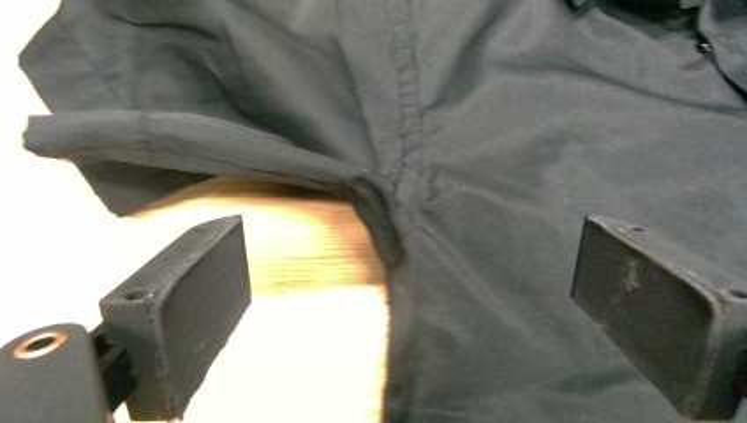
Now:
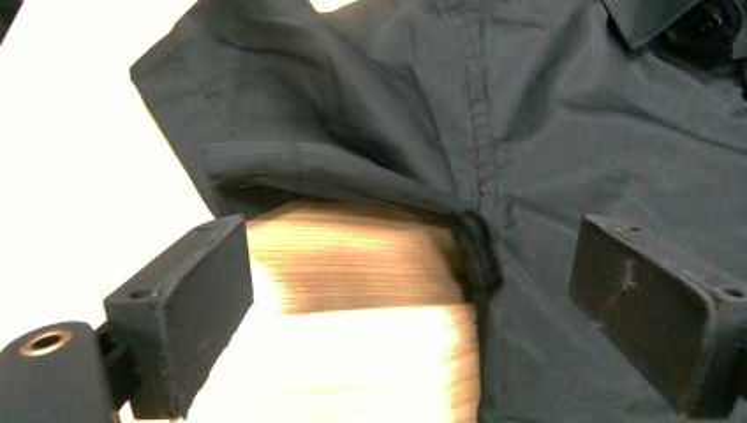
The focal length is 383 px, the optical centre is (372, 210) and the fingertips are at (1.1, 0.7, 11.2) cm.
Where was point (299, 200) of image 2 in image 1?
[199, 184]
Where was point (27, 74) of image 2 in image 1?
out of view
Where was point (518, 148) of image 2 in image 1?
[447, 115]
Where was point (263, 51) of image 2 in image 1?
[156, 26]
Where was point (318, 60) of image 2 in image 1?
[212, 30]
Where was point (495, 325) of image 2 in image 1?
[402, 303]
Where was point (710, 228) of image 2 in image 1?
[657, 186]
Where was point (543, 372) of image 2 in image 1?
[467, 353]
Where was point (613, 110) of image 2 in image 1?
[554, 68]
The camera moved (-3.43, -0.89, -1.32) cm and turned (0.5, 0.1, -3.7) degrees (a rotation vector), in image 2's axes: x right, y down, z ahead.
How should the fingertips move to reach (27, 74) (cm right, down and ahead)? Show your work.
Same point in image 1: out of view, so can't triangulate
Depth by eye ≈ 19.0 cm
Right of the camera ≈ -17.3 cm
Down from the camera ≈ -6.8 cm
From the fingertips = (right, down, depth) - fingertips = (-17.3, -6.8, 19.0) - (1.1, 0.7, 11.2) = (-18.4, -7.5, 7.8) cm
Would the fingertips close on that exact spot? no
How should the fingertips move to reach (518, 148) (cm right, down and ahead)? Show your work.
Same point in image 1: (447, 115)
Lens distortion: small
Corrected for the turn = (447, 115) rotated by (-0.5, -0.1, 3.7) degrees = (452, 124)
Disparity in x = 452 - 518 = -66 px
Pixels from centre = 452 - 372 = 80 px
Depth = (focal length × move right - pixels from centre × move ahead) / disparity = (383 × (-3.43) - 80 × (-1.32)) / (-66) = (-1313.69 - (-105.6)) / (-66) = -1208.09 / (-66) = 18.3 cm
Right of the camera = (x - centre x) × depth / focal length = (518 - 372) × 18.3 / 383 = 7.0 cm
Down from the camera = (y - centre y) × depth / focal length = (148 - 210) × 18.3 / 383 = -3.0 cm
From the fingertips = (right, down, depth) - fingertips = (7.0, -3.0, 18.3) - (1.1, 0.7, 11.2) = (5.9, -3.7, 7.1) cm
Would the fingertips close on that exact spot? no
